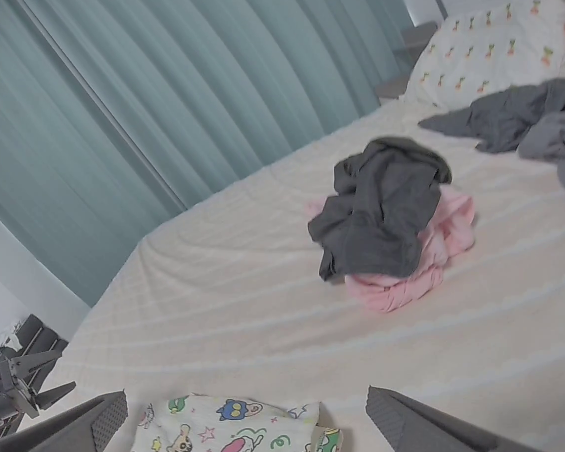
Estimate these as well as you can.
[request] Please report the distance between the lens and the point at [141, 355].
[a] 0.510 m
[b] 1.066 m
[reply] [a]
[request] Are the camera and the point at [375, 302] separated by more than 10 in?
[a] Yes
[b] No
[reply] [a]
